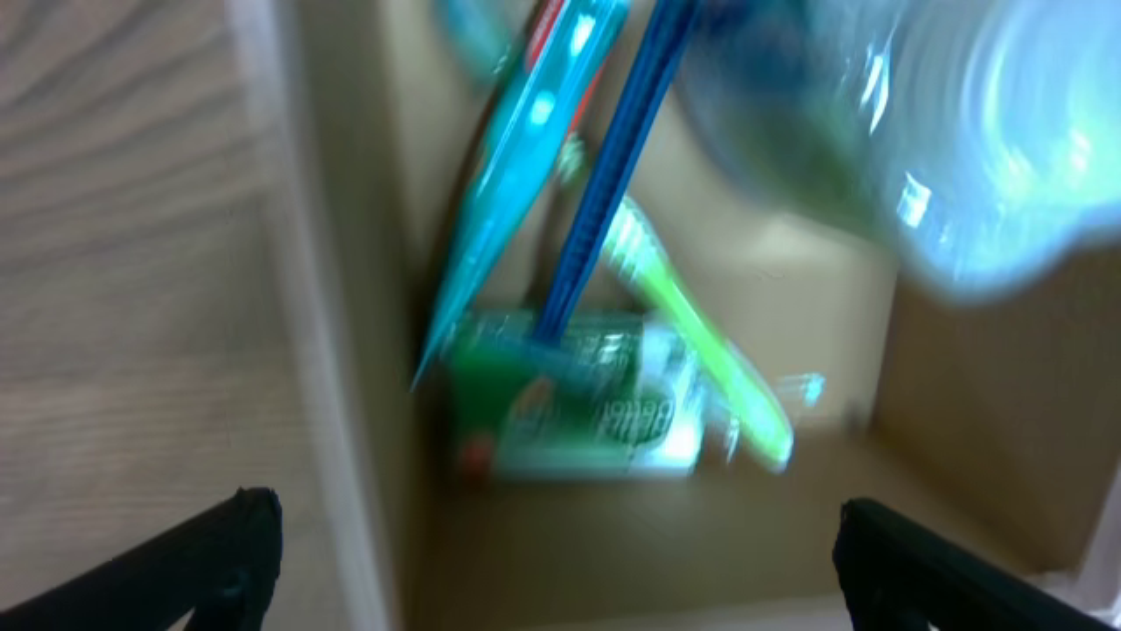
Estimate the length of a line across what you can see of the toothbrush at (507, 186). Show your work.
Actual size ≈ 1.9 cm
Endpoints: (476, 172), (533, 199)
Size in pixels = √((533 - 476)² + (199 - 172)²) = 63 px
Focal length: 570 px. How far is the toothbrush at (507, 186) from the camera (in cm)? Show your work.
Distance from the camera = focal length × actual size / size in pixels = 570 × 1.9 / 63 = 17.2 cm
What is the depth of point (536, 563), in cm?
17.5
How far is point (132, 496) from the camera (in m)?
0.22
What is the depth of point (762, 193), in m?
0.21
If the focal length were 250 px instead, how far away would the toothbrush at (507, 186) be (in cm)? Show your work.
Distance from the camera = focal length × actual size / size in pixels = 250 × 1.9 / 63 = 7.5 cm
